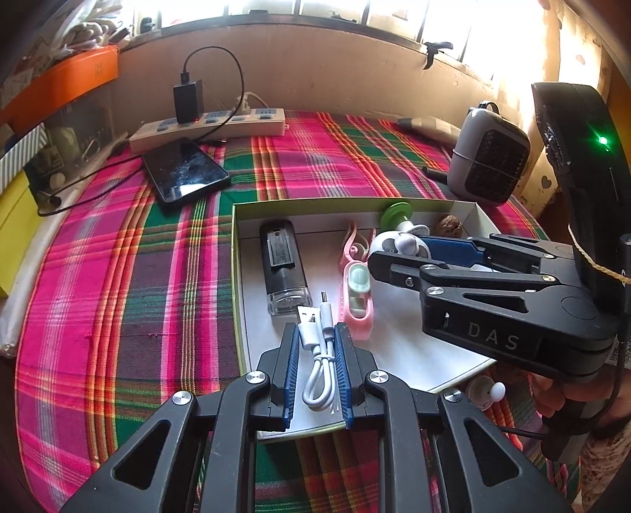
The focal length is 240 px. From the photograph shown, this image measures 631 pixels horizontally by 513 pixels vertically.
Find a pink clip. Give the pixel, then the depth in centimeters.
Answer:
[355, 288], 14.2 centimeters

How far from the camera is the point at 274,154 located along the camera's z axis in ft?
0.887

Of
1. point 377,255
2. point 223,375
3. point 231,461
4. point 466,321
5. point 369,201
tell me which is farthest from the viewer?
point 369,201

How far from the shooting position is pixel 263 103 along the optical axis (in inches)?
14.62

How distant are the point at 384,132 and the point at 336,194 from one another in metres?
0.271

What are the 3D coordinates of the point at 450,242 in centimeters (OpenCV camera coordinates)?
(9.3, -1.8, 14.8)

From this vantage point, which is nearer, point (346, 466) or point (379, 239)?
point (346, 466)

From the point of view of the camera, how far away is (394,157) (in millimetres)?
328

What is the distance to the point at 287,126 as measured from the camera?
343 mm

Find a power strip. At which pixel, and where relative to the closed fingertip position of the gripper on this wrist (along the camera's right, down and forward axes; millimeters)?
(213,126), offset (-146, -238, 154)

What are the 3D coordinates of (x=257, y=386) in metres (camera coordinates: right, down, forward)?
(-0.019, 0.040, 0.073)

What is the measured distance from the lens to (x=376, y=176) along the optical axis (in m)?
0.275

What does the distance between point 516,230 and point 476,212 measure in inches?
5.58

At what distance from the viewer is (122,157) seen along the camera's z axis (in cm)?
26.8

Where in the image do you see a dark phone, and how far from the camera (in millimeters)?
(185, 174), 221 millimeters

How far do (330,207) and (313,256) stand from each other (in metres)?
0.039

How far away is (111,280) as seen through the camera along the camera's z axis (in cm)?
14.4

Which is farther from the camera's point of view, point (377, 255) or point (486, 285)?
point (377, 255)

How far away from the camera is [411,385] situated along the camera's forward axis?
5.09 inches

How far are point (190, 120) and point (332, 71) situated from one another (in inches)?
11.92

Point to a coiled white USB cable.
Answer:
(318, 367)
